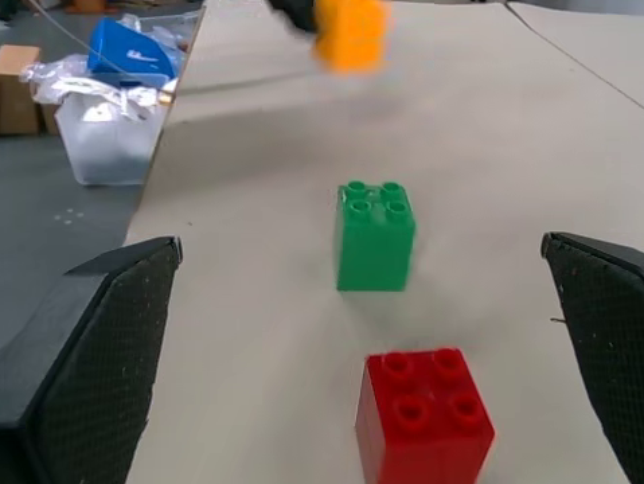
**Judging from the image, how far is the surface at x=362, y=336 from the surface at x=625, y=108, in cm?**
I'd say 37.9 centimetres.

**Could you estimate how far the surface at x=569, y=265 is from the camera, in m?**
Roughly 0.094 metres from the viewpoint.

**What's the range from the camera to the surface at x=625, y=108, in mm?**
Approximately 462 millimetres.

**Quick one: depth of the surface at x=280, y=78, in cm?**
It's roughly 46.7 centimetres from the lens.

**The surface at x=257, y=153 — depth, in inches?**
It's about 14.2 inches away.

